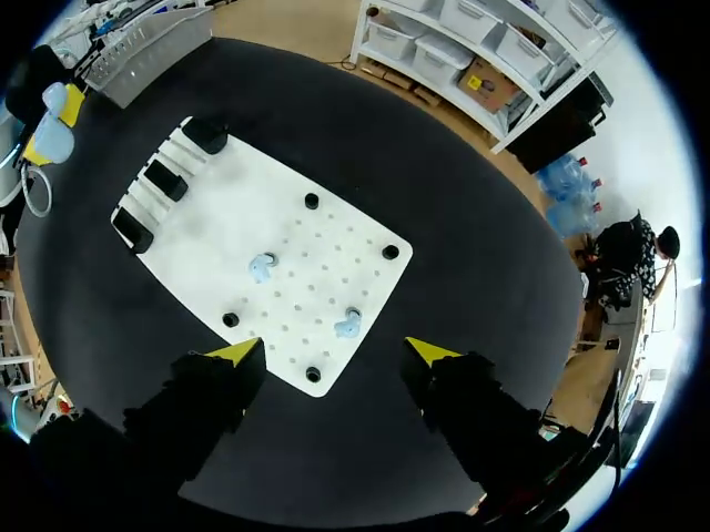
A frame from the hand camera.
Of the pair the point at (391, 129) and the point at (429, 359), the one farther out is the point at (391, 129).
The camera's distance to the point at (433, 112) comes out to one thousand one hundred eighty-two millimetres.
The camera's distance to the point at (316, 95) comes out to two hundred thirty-two millimetres.
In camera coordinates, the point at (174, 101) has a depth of two hundred ten millimetres.
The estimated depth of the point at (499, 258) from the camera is two hundred twenty-five millimetres.
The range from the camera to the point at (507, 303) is two hundred eighteen millimetres.
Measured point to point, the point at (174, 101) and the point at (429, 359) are three hundred ninety-seven millimetres apart.
